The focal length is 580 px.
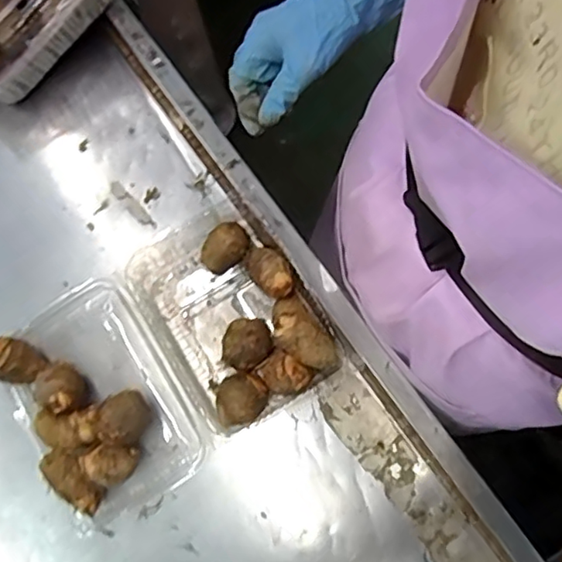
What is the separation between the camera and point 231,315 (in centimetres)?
50.3

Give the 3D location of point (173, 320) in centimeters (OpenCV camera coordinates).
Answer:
(-9.3, 3.4, 50.2)

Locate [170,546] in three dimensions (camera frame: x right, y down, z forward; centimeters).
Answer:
(-8.9, 21.3, 46.3)

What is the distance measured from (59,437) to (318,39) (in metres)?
0.362

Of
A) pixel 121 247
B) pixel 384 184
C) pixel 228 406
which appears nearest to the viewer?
pixel 384 184

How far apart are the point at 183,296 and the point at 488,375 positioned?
0.257 metres

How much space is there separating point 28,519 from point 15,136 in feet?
1.125

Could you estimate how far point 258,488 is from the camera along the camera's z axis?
1.550 feet

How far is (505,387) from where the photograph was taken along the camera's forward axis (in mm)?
395

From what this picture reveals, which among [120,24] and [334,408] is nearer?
[334,408]

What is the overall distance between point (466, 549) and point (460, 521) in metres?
0.021

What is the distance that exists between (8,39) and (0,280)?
200 millimetres

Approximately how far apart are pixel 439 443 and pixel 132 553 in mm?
258

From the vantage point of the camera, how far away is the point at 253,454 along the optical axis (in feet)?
1.563

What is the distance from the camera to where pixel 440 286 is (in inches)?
15.01

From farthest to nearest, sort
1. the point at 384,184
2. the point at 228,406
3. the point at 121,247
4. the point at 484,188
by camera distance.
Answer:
1. the point at 121,247
2. the point at 228,406
3. the point at 384,184
4. the point at 484,188

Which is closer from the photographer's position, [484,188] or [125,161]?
[484,188]

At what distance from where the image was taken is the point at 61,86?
550 millimetres

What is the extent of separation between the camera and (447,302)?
382 millimetres

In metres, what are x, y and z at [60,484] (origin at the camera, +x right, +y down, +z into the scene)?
(-0.166, 0.154, 0.435)

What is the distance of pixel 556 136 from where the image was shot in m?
0.211

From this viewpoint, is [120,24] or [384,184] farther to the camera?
[120,24]

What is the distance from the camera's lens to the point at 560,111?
0.209 meters
